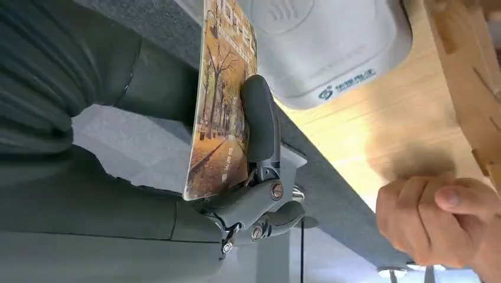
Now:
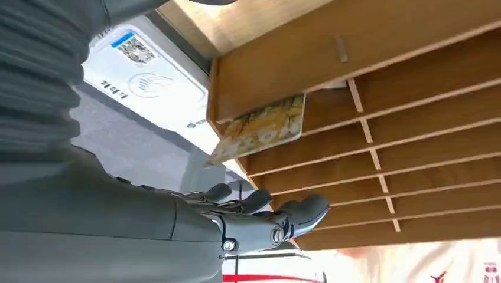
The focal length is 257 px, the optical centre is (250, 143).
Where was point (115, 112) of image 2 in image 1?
[181, 142]
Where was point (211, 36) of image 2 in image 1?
out of view
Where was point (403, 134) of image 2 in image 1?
out of view
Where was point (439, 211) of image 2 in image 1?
out of view
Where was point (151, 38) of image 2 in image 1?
out of view
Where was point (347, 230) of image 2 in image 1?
out of view
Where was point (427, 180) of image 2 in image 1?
out of view
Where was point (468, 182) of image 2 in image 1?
out of view
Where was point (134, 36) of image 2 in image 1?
out of view
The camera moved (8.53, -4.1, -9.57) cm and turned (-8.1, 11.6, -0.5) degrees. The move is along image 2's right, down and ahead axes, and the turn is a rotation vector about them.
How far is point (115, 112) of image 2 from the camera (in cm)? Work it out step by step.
Same point in image 1: (181, 142)
Lens distortion: small
With the camera's turn undone = (181, 142) rotated by (8.1, -11.6, 0.5) degrees = (120, 103)
Parallax in y = 103 − 112 = -9 px, too small to triangulate
Estimated depth ≈ 155.2 cm
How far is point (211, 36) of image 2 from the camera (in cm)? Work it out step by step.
Same point in image 1: out of view, so can't triangulate
Estimated depth ≈ 20.7 cm
